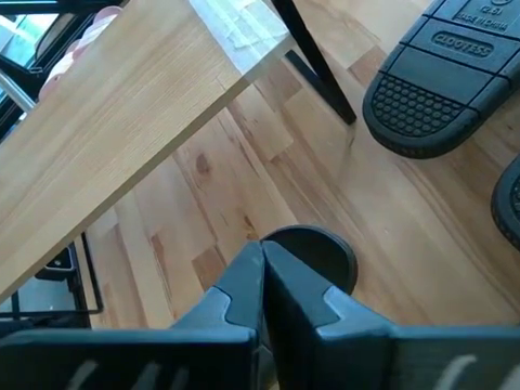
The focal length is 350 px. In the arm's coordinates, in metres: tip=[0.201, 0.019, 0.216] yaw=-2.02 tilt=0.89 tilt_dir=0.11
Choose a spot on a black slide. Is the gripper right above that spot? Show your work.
Black slide: pixel (478, 43)
Where the gripper would land: (395, 301)
Gap right in the image ≈ 0.091 m
Gap up in the image ≈ 0.164 m
Image right, in the arm's axes = (cos(yaw), sin(yaw)) = (cos(-2.02), sin(-2.02)) = (-0.434, -0.901)
Image up, in the arm's axes = (-sin(yaw), cos(yaw)) = (0.901, -0.434)
Move = gap right × image right + gap up × image up = 0.091 × (-0.434, -0.901) + 0.164 × (0.901, -0.434) = (0.108, -0.153) m
New position = tip + move = (0.201, 0.019) + (0.108, -0.153) = (0.309, -0.134) m
Distance to move = √(0.108² + (-0.153)²) = 0.187 m
Lined up (within 0.02 m)? 0.187 ≥ 0.02, so no
